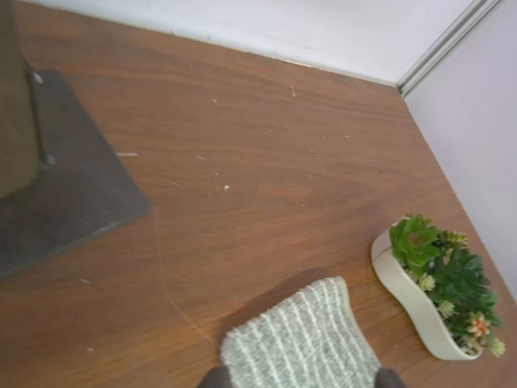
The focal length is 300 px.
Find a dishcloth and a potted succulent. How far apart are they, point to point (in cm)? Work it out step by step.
Dishcloth: at (300, 358), depth: about 26.0 cm
Potted succulent: at (428, 270), depth: about 32.1 cm
Offset across the image: about 15.2 cm
Depth offset = 32.1 - 26.0 = 6.1 cm
Distance = sqrt(offset across the image^2 + depth offset^2) = sqrt(15.2^2 + 6.1^2) = 16.4 cm
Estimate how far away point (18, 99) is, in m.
0.15
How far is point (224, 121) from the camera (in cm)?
37.2
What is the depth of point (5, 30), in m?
0.13
